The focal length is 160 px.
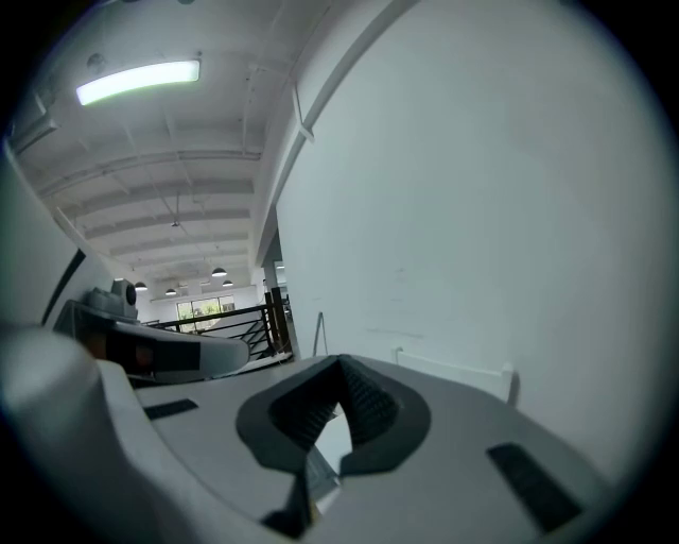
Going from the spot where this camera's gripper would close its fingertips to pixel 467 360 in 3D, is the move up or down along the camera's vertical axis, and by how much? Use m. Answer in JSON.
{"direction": "down", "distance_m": 0.159}

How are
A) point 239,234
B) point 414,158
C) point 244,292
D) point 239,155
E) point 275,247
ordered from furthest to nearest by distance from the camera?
point 244,292
point 239,234
point 275,247
point 239,155
point 414,158

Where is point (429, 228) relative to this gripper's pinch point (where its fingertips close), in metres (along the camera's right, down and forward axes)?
(0.229, -0.165, 0.264)

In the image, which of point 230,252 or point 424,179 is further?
point 230,252

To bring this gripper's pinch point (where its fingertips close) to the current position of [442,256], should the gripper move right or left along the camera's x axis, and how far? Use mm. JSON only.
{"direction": "right", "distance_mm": 252}

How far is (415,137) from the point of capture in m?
0.343

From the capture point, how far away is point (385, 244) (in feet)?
1.631

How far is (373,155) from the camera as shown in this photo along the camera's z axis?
1.561ft

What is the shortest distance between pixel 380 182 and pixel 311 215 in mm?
547

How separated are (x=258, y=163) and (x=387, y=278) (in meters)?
3.032

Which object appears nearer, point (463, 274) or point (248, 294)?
point (463, 274)

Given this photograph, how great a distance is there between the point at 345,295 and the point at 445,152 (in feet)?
2.056

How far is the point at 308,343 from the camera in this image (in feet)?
4.066

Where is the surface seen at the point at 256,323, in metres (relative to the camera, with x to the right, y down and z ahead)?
(-1.417, 0.835, 2.418)

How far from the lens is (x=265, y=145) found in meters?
1.792

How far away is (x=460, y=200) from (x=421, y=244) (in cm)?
14.6

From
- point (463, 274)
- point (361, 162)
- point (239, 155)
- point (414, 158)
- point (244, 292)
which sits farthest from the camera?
point (244, 292)

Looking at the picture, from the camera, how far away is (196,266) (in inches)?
179.96

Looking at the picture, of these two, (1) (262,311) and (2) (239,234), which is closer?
(1) (262,311)

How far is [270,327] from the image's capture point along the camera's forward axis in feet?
8.139

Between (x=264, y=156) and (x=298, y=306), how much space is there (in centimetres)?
215.8

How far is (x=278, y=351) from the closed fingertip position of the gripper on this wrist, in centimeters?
287.2

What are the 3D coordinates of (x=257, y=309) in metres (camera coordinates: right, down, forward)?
(-1.326, 0.575, 2.324)

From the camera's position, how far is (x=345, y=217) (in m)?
0.653

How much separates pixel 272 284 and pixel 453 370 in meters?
4.755

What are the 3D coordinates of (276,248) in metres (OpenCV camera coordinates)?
(-1.345, -0.516, 3.152)

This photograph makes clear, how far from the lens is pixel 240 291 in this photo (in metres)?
5.204
